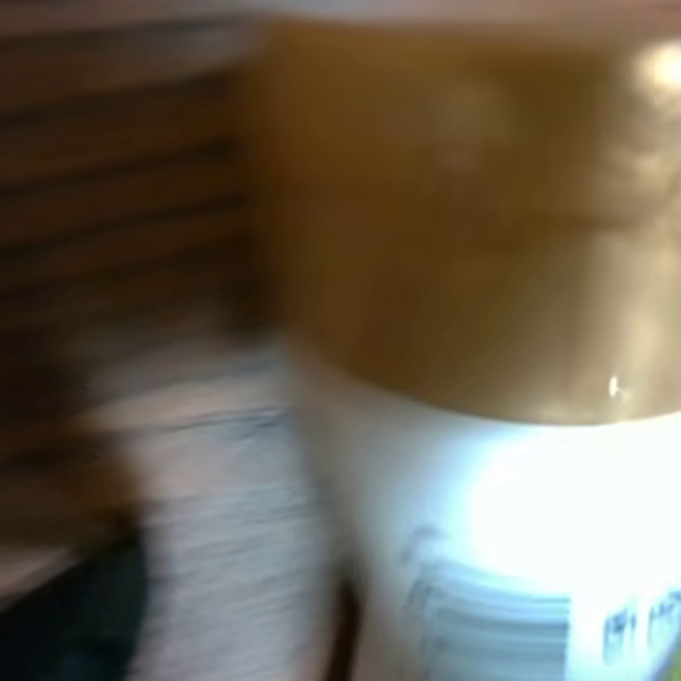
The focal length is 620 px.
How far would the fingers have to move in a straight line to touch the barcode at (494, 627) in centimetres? 1.8 cm
